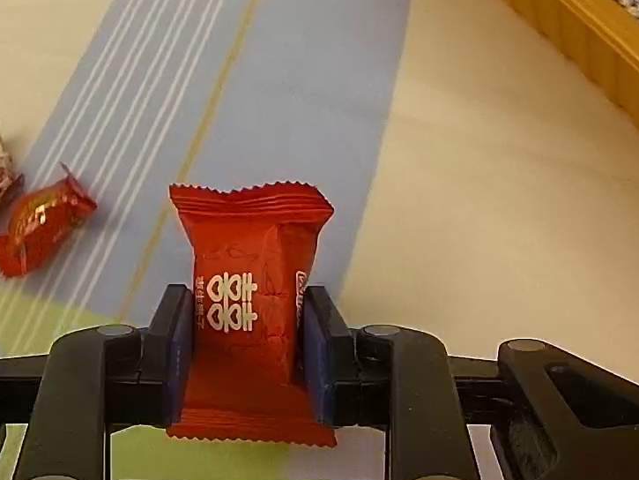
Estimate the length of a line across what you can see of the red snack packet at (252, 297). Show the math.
Physical span ≈ 5.5 cm
Edge pixels: (251, 439), (253, 187)
Span in pixels = √((253 - 251)² + (439 - 187)²) = 252 px
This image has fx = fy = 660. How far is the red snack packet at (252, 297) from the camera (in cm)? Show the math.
Depth = focal length × physical span / span in pixels = 660 × 5.5 / 252 = 14.4 cm
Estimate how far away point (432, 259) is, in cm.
20.2
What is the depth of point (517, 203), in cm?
20.4
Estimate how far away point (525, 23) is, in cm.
24.4
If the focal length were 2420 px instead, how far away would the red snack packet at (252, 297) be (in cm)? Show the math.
Depth = focal length × physical span / span in pixels = 2420 × 5.5 / 252 = 52.8 cm
